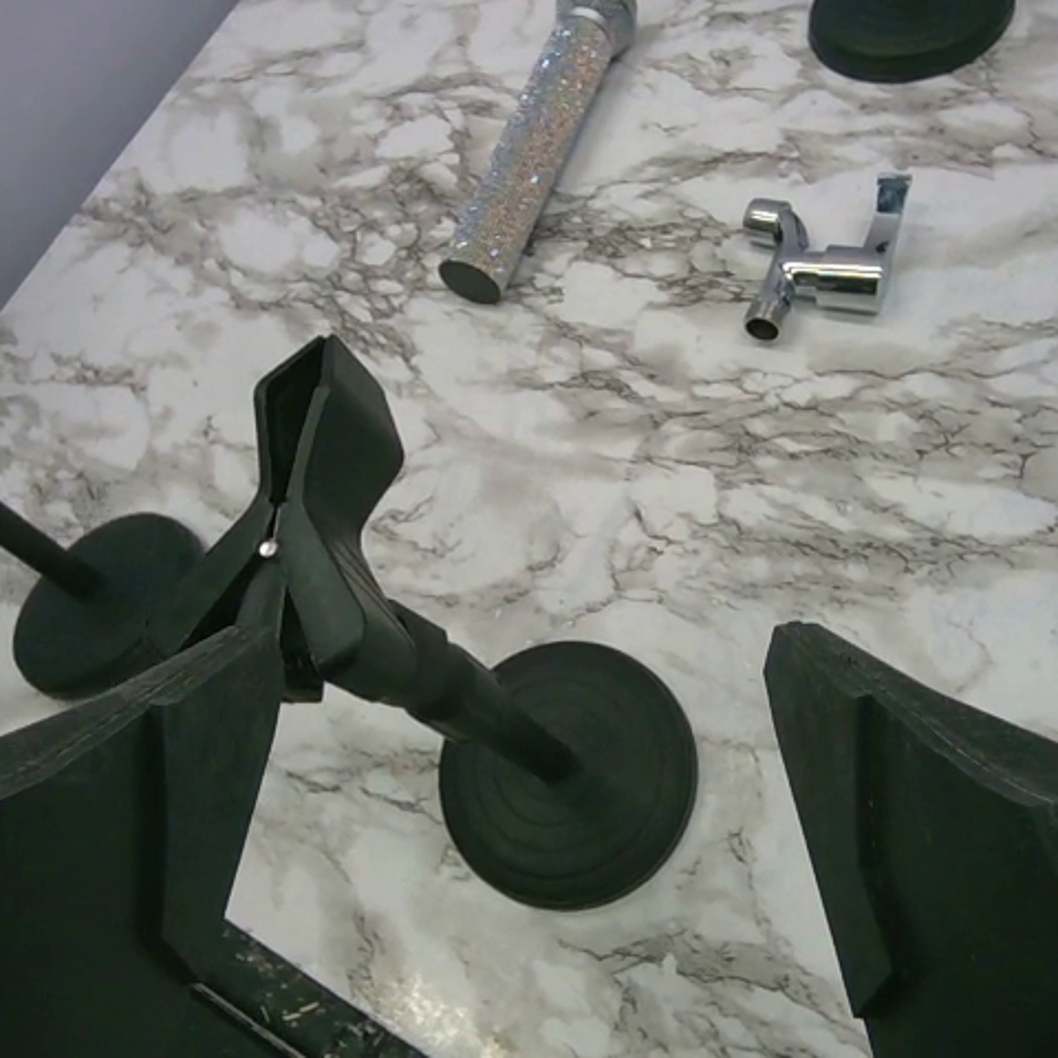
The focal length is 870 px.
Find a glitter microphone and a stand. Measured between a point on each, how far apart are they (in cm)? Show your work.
Glitter microphone: pixel (591, 31), depth ≈ 51.9 cm
Stand: pixel (887, 42), depth ≈ 47.5 cm
Gap across the image ≈ 16.5 cm
Depth gap = 51.9 - 47.5 = 4.4 cm
Total distance = sqrt(gap across the image^2 + depth gap^2) = sqrt(16.5^2 + 4.4^2) = 17.1 cm
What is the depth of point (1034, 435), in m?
0.372
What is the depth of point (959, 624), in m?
0.348
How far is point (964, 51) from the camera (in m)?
0.467
